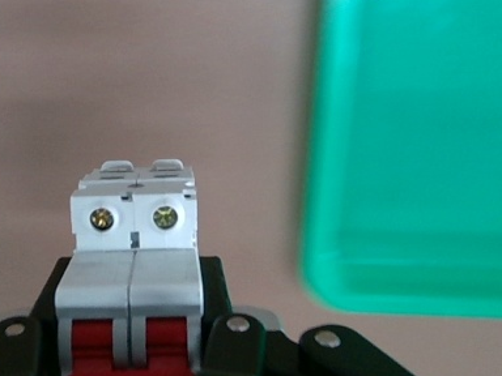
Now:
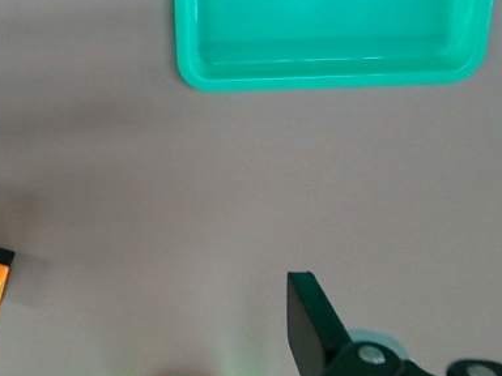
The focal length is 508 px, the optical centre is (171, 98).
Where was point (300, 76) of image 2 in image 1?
[492, 299]
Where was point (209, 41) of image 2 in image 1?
[350, 228]
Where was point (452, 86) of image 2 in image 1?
out of view
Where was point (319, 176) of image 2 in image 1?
out of view
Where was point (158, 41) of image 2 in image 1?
[273, 223]
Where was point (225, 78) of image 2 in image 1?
[376, 294]
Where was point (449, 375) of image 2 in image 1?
on the gripper
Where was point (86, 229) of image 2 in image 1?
out of view
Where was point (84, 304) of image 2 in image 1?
out of view
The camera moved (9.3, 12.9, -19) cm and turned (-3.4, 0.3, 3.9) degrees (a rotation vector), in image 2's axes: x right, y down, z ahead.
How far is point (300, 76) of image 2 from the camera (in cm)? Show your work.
In image 1: (492, 299)
Lens distortion: small
With the camera's turn undone = (492, 299) rotated by (3.4, -0.3, -3.9) degrees = (494, 243)
Disparity in x = 494 − 300 = 194 px
Pixels from centre = 494 − 171 = 323 px
Depth = (focal length × move right − pixels from centre × move ahead) ÷ disparity = (508 × 9.3 − 323 × (-19)) ÷ 194 = (4724.4 − (-6137)) ÷ 194 = 10861.4 ÷ 194 = 56.0 cm
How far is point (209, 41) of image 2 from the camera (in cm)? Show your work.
In image 1: (350, 228)
Lens distortion: small
With the camera's turn undone = (350, 228) rotated by (3.4, -0.3, -3.9) degrees = (352, 184)
Disparity in x = 352 − 209 = 143 px
Pixels from centre = 352 − 171 = 181 px
Depth = (focal length × move right − pixels from centre × move ahead) ÷ disparity = (508 × 9.3 − 181 × (-19)) ÷ 143 = (4724.4 − (-3439)) ÷ 143 = 8163.4 ÷ 143 = 57.1 cm
